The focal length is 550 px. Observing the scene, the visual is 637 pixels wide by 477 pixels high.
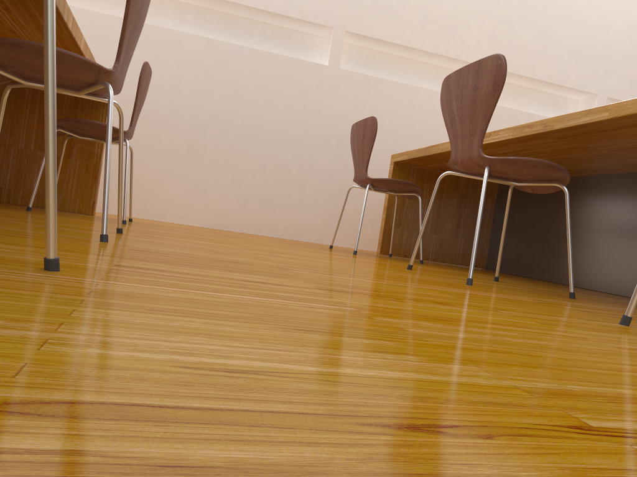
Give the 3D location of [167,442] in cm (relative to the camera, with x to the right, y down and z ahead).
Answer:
(-6, 8, 23)

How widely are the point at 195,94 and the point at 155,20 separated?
61cm

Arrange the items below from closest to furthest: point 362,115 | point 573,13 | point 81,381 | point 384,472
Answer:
point 384,472 < point 81,381 < point 362,115 < point 573,13

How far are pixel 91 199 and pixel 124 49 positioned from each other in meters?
1.54

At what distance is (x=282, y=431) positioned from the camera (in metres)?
0.26

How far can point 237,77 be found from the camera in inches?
141

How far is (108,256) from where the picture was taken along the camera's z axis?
3.01 feet

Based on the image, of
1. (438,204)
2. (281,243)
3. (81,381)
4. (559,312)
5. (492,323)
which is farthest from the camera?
(438,204)

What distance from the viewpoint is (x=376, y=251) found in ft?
12.8

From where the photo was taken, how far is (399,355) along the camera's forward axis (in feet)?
1.52

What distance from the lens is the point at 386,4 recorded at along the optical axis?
3.83 m

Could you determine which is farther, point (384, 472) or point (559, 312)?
point (559, 312)

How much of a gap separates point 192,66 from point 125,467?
3593 mm

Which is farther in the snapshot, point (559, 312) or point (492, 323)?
point (559, 312)

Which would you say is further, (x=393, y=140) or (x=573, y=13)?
(x=573, y=13)

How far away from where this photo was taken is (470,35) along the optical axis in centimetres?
401

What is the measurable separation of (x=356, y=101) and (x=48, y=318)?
3578 millimetres

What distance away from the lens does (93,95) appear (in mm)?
1406

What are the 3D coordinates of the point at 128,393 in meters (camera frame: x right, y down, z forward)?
(-0.10, 0.08, 0.28)

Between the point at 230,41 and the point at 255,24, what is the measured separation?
8.5 inches

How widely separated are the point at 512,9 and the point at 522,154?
7.13 feet

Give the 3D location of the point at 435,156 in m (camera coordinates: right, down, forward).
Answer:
(0.60, -0.42, 2.84)

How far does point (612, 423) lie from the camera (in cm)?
35
